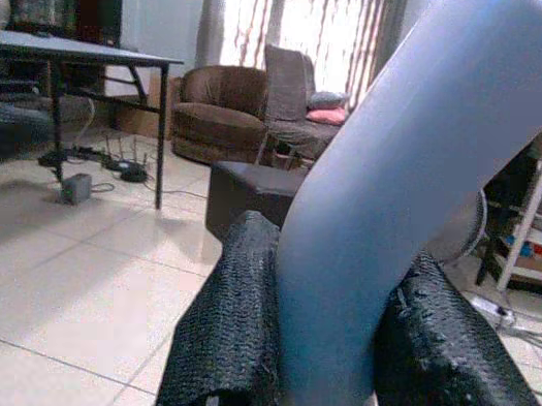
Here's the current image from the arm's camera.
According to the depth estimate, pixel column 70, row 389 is 34.4 in from the camera.
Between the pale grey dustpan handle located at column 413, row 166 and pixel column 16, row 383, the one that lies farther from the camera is pixel column 16, row 383.
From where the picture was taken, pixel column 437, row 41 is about 2.4 in away.
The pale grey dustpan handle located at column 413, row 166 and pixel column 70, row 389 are 39.4 in apart.
